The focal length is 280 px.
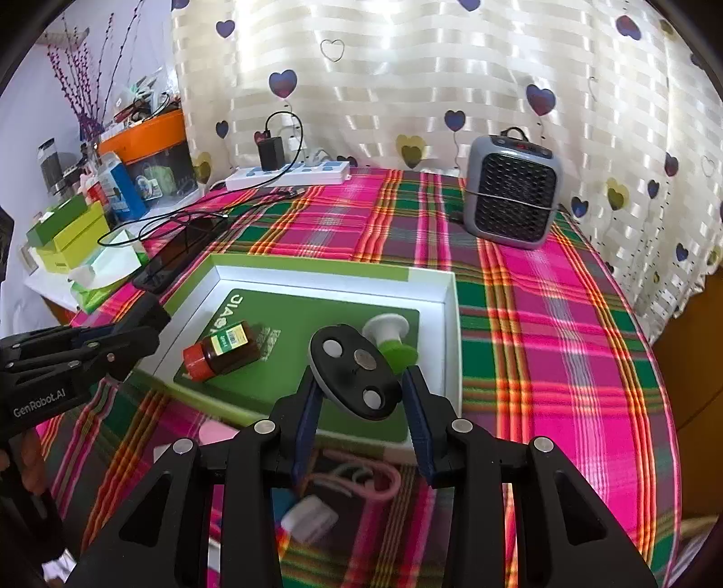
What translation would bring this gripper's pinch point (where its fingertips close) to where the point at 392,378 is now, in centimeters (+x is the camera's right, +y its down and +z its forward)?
(1.3, -0.5, -1.5)

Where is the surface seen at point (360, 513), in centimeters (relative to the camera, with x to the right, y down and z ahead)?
(0.1, 11.8, 12.5)

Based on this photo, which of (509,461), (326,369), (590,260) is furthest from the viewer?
(590,260)

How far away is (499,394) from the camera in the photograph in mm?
174

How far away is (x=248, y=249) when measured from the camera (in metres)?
0.32

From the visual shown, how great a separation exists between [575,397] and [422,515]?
0.15 meters

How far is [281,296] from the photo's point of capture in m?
0.25

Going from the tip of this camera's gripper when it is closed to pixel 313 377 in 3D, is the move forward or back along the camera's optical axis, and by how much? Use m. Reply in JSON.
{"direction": "back", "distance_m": 0.025}

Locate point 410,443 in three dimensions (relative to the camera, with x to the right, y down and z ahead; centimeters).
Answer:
(3.2, 8.6, 15.3)

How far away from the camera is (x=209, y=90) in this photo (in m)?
0.40

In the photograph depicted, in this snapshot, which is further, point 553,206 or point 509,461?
point 553,206

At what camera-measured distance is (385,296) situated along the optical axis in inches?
9.66

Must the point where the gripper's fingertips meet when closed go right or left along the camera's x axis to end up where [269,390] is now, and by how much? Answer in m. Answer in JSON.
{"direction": "left", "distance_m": 0.064}

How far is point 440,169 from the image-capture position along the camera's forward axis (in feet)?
1.65

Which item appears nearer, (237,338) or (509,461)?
(509,461)

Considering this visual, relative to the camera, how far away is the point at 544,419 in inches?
6.06

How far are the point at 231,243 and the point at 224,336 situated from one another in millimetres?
196

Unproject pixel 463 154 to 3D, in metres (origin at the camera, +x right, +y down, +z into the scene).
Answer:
(0.205, -0.293, 0.465)

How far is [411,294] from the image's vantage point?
23.8 cm

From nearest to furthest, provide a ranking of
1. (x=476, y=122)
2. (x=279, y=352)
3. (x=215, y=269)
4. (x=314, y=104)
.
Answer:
(x=279, y=352), (x=215, y=269), (x=476, y=122), (x=314, y=104)

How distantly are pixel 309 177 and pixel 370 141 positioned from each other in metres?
0.15

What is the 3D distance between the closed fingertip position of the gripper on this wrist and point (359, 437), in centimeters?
5.4

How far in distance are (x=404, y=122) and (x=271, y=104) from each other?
0.28 m

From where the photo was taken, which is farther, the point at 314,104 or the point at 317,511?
the point at 314,104

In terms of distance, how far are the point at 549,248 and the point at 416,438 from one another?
1.156 feet

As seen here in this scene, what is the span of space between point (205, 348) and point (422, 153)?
20.11 inches

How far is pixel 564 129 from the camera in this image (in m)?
0.34
